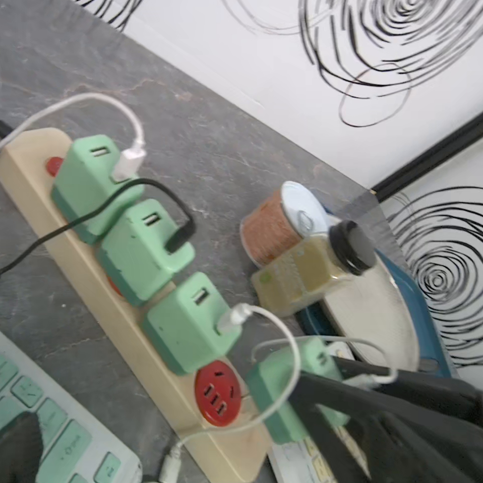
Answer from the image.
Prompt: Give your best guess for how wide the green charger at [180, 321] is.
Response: about 48 mm

